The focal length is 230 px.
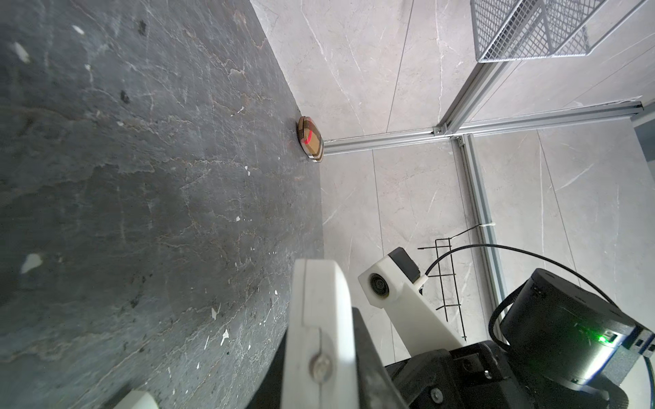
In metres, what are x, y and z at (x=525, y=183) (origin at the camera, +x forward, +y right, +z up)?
(0.689, 0.599, 0.030)

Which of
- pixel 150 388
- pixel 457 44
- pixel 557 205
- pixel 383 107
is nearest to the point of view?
pixel 150 388

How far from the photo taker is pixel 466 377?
0.502ft

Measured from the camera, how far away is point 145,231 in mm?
122

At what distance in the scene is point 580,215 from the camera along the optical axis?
0.651 metres

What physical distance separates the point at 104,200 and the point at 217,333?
119 mm

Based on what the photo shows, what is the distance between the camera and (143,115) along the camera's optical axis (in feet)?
0.415

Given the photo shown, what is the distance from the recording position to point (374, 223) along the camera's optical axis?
28.97 inches

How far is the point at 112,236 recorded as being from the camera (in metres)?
0.106

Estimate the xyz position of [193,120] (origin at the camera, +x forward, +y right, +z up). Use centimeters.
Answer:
(16.7, -9.7, 5.0)

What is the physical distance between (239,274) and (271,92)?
247mm

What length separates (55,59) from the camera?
91 millimetres

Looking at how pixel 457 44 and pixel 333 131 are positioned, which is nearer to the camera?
pixel 457 44

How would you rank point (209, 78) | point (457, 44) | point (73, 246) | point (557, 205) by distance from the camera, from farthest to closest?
point (557, 205) → point (457, 44) → point (209, 78) → point (73, 246)

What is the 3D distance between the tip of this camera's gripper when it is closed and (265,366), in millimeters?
206

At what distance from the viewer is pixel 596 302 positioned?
0.548ft

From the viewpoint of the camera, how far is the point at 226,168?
0.669 ft

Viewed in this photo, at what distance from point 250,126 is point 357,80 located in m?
0.329

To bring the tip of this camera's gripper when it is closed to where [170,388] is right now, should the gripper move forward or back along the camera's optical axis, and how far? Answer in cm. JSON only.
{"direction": "forward", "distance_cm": 3.5}

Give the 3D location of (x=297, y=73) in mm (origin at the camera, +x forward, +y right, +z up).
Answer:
(466, -61, 229)

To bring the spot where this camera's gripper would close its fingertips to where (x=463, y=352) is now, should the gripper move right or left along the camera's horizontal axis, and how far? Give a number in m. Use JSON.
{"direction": "right", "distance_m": 0.097}

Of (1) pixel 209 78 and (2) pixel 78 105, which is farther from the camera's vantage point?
(1) pixel 209 78

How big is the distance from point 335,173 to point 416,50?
41.9 centimetres

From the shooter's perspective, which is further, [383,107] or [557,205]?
[557,205]

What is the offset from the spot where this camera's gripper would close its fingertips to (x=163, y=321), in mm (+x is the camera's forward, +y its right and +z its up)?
(34, -91, -16)

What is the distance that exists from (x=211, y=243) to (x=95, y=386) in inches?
3.54

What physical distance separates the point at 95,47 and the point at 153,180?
0.061 meters
